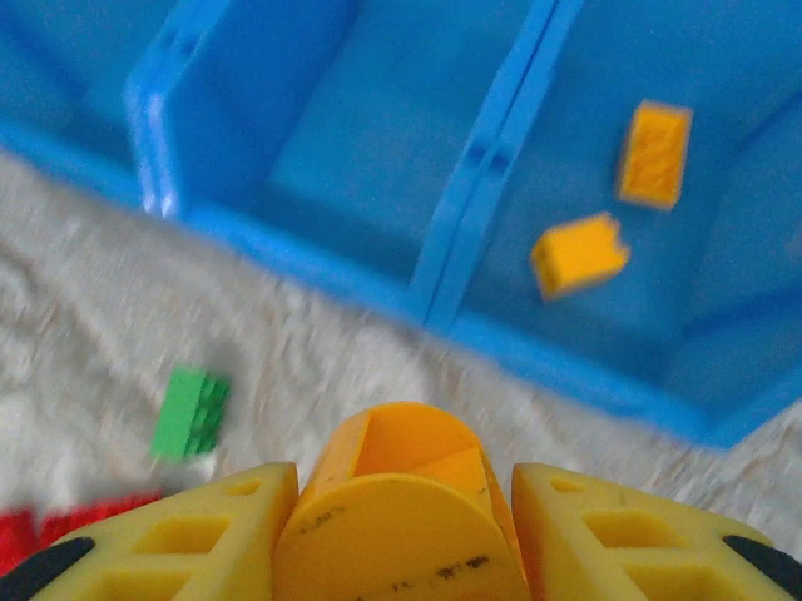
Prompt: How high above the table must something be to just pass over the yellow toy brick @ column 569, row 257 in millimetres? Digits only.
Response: 37

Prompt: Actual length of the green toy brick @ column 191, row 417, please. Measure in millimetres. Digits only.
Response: 47

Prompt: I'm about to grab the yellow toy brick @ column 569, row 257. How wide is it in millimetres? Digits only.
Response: 49

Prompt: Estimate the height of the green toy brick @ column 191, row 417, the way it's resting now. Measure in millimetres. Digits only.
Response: 32

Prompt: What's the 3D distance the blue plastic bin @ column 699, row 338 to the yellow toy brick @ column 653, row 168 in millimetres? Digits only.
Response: 106

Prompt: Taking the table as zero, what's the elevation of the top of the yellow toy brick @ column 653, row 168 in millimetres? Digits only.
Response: 28

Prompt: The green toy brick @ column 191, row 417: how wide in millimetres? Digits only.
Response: 32

